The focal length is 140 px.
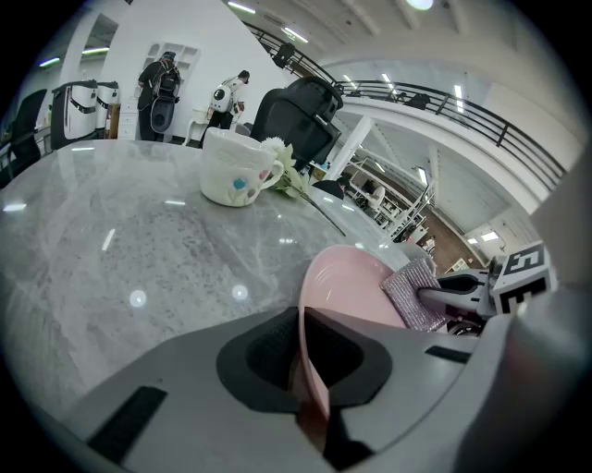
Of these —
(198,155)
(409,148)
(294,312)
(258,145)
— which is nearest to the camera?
(294,312)

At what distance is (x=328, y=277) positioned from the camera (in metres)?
0.15

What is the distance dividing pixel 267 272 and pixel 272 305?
0.116 ft

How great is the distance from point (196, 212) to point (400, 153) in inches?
200.84

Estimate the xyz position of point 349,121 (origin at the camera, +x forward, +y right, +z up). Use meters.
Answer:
(3.415, 1.552, 3.622)

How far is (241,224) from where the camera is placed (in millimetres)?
171

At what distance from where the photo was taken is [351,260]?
7.40 inches

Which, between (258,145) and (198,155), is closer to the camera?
(258,145)

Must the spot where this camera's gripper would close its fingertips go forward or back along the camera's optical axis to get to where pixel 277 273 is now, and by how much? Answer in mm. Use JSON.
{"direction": "forward", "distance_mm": 33}

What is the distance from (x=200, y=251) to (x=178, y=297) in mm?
47

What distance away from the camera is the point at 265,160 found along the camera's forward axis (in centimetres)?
15.6

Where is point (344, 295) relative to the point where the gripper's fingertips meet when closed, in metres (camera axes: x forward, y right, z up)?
(0.044, 0.046, -0.013)

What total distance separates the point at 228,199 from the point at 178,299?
13.4cm

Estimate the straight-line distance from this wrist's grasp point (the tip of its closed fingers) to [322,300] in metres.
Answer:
0.04

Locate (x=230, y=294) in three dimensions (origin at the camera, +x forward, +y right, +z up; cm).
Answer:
(10.3, -5.6, -4.6)

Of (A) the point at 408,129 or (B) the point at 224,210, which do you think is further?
(A) the point at 408,129

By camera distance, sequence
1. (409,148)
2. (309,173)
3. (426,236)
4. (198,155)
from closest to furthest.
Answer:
(198,155)
(309,173)
(409,148)
(426,236)

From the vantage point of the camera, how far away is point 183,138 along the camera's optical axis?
6.817 ft

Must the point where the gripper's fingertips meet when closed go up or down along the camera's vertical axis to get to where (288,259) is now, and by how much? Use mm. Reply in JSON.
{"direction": "up", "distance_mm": 28}

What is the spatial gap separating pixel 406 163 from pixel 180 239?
535.2 centimetres

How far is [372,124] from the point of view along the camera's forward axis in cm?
252.3

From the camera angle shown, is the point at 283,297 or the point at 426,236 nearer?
the point at 283,297

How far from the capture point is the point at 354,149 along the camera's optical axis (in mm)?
2937

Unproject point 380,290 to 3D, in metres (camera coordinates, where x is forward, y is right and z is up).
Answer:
(0.195, 0.129, -0.082)

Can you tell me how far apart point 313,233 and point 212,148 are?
0.20 m

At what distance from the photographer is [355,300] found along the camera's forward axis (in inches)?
6.16

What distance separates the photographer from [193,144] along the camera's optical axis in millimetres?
2228
